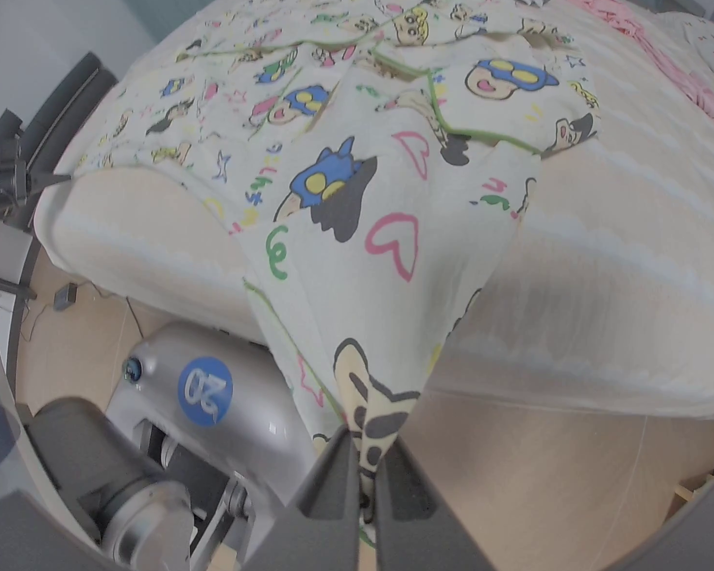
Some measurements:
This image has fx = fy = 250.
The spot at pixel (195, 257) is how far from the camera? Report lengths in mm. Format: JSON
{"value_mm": 153}
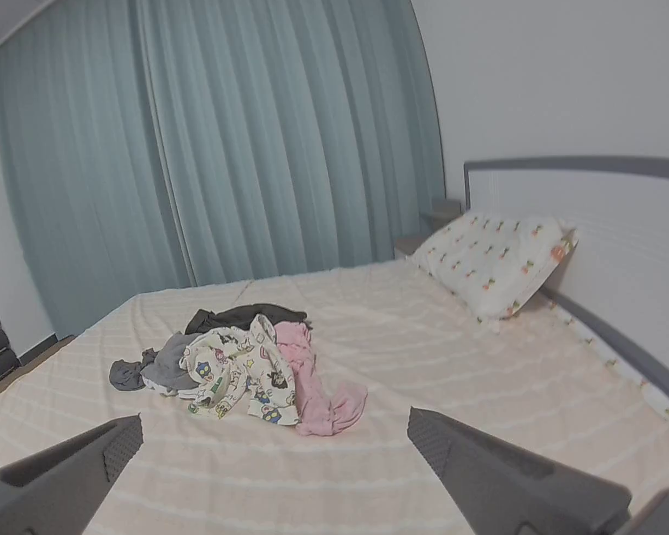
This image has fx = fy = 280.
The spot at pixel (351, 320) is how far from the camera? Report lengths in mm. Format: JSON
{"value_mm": 903}
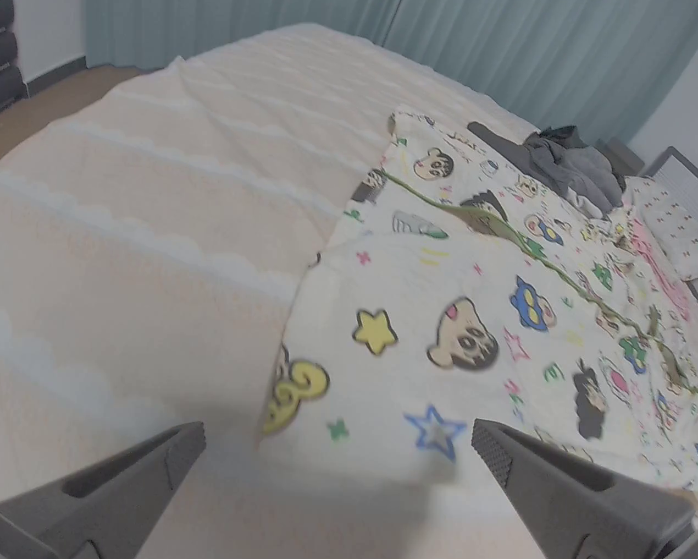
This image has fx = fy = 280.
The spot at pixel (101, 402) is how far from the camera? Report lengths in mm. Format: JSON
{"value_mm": 74}
